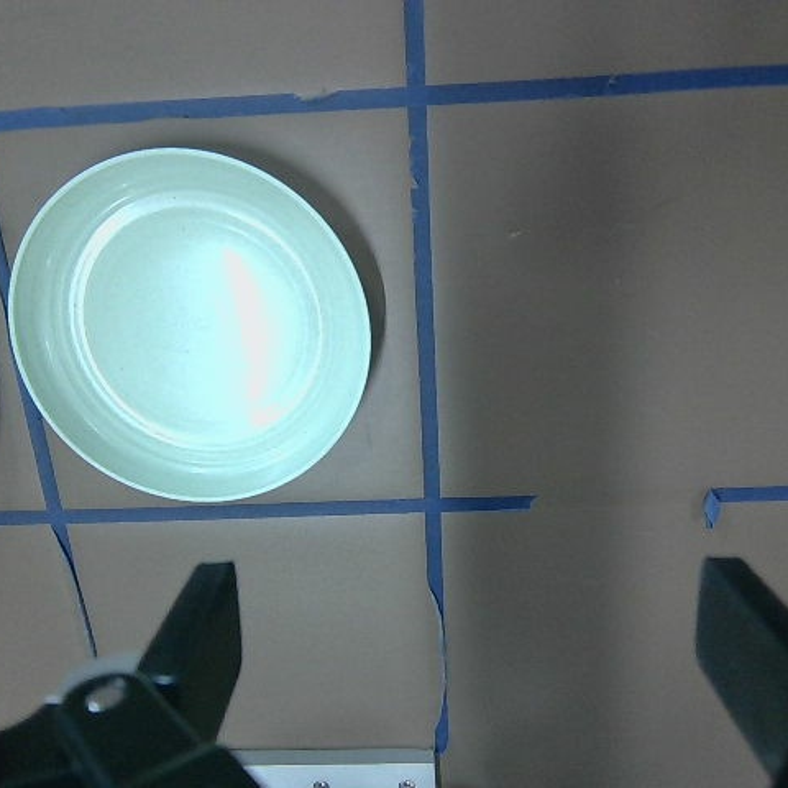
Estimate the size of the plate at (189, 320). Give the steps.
Real span: about 19.8 cm
Opposite edges: (56, 192), (321, 457)
Apparent span = sqrt((321 - 56)^2 + (457 - 192)^2) = 375 px
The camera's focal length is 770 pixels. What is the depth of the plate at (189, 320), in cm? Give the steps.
Distance from the camera = focal length * real span / apparent span = 770 * 19.8 / 375 = 40.7 cm
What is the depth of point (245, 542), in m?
0.491
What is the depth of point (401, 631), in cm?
51.0
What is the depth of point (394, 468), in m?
0.470
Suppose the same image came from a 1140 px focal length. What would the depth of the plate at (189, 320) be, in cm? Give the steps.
Distance from the camera = focal length * real span / apparent span = 1140 * 19.8 / 375 = 60.2 cm
